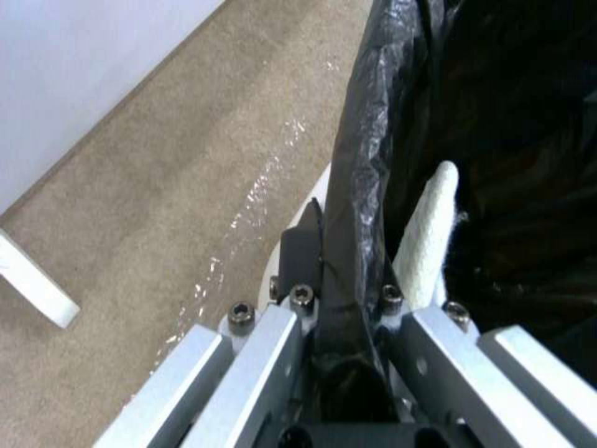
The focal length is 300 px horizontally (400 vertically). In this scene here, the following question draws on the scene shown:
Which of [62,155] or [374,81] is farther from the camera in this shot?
[62,155]

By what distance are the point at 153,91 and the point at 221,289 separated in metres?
0.286

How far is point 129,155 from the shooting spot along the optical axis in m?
0.465

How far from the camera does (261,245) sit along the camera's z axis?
463 mm

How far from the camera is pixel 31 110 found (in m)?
0.351

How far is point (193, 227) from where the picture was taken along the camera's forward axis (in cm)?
45.1

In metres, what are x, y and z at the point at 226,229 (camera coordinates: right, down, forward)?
(-0.108, 0.006, 0.461)

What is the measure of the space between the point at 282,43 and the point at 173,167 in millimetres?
295

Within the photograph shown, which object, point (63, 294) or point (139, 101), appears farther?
point (139, 101)

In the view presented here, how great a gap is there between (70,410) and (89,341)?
0.058 meters

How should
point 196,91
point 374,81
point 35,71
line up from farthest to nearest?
1. point 196,91
2. point 35,71
3. point 374,81

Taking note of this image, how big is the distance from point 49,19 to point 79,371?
30.1 centimetres

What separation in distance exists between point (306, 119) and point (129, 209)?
12.52 inches

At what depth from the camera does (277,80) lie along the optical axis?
0.579 meters

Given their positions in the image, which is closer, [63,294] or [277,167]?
[63,294]

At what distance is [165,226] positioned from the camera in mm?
442

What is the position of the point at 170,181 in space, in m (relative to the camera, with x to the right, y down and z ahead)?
(-0.197, -0.049, 0.466)

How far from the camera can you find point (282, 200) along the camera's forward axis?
0.498 metres

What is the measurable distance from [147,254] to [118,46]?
22.0 cm

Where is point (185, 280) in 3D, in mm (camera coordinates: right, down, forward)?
(-158, 59, 422)

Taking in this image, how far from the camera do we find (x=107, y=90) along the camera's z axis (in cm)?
43.2

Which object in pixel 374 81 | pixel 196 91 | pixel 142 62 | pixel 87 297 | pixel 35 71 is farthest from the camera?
pixel 196 91

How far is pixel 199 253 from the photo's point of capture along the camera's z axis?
17.32 inches
